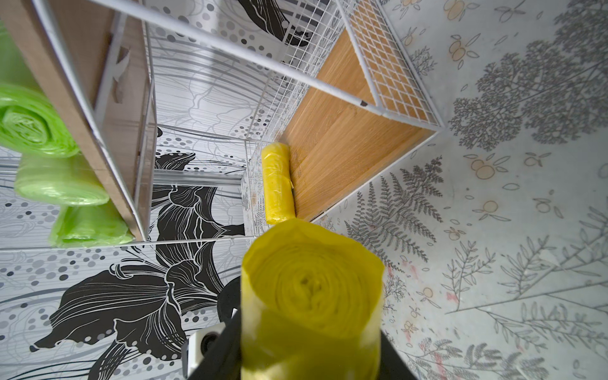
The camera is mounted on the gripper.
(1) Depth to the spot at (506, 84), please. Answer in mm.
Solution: I'd say 151 millimeters.
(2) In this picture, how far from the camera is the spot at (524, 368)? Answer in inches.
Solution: Somewhere near 5.5 inches.
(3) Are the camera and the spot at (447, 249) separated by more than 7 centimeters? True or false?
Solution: True
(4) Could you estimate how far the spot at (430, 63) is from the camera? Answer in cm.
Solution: Maybe 19.7 centimeters.
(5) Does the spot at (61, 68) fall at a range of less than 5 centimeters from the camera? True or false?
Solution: False
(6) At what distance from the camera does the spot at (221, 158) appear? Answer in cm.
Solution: Close to 70.8 centimeters.
